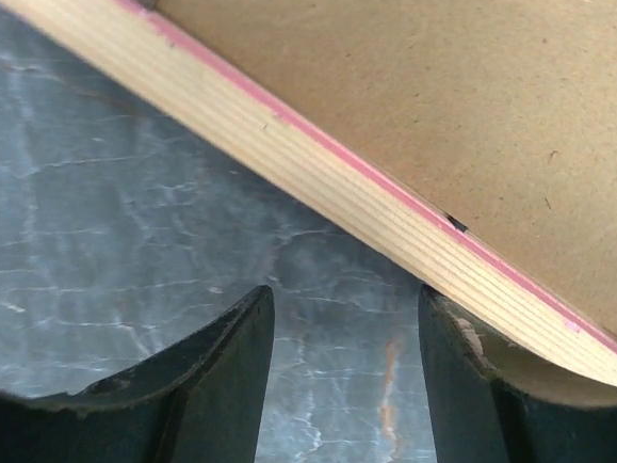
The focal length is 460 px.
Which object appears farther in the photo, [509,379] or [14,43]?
[14,43]

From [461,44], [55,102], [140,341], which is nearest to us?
[461,44]

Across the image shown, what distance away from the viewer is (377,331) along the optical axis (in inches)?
6.29

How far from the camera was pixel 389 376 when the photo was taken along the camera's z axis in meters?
0.169

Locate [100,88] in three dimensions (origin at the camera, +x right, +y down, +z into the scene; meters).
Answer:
(-0.055, -0.039, 0.129)

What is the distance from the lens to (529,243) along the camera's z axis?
13.3cm

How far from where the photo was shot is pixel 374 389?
173 millimetres

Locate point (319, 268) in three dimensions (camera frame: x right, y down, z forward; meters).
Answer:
(0.004, 0.012, 0.150)

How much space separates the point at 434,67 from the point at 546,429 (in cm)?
9.0

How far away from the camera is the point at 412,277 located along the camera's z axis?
0.488 ft

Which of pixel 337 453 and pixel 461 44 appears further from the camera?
pixel 337 453

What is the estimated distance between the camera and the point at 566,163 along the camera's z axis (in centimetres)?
12.1

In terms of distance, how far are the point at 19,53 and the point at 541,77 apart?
135mm

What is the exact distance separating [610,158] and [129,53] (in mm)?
126

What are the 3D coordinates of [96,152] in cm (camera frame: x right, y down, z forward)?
(-6.0, -2.3, 13.8)

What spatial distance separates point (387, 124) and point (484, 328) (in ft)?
0.188

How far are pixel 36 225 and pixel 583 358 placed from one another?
17.7 centimetres

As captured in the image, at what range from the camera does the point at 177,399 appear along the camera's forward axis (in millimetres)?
68

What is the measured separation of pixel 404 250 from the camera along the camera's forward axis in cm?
12.8

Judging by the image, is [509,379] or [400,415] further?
[400,415]

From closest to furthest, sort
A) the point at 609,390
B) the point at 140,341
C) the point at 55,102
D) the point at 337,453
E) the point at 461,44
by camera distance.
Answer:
the point at 609,390
the point at 461,44
the point at 55,102
the point at 140,341
the point at 337,453

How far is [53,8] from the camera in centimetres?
10.9

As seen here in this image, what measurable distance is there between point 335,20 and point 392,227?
0.178ft
